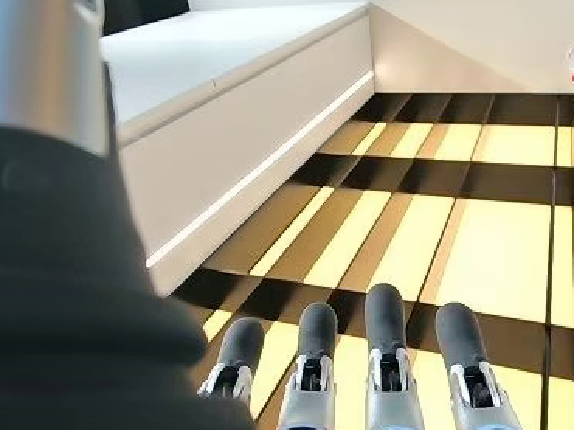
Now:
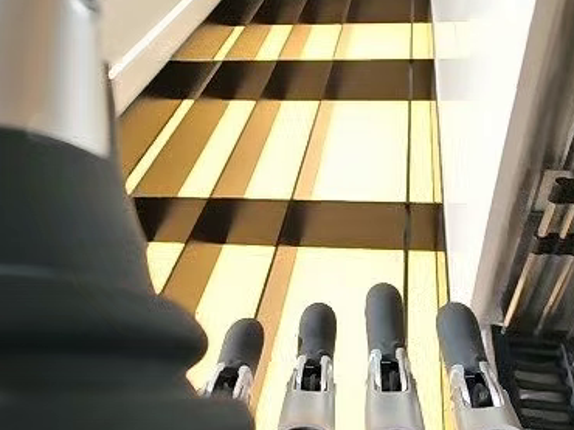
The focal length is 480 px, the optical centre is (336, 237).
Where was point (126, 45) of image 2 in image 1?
[280, 141]
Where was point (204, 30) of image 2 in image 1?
[348, 126]
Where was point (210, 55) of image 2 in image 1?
[351, 149]
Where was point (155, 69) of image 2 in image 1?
[301, 160]
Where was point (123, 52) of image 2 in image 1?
[276, 147]
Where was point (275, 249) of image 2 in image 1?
hidden
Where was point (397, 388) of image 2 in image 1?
on the gripper
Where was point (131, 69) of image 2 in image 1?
[281, 161]
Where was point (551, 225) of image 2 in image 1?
out of view
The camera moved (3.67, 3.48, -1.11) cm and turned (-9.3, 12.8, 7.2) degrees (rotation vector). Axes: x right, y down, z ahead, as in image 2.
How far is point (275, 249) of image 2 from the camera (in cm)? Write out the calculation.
Same point in image 1: hidden, so can't triangulate
Estimated depth ≈ 88.3 cm
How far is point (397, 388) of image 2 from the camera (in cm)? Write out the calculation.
Same point in image 1: it moves with the camera, so can't triangulate
Estimated depth ≈ 11.8 cm
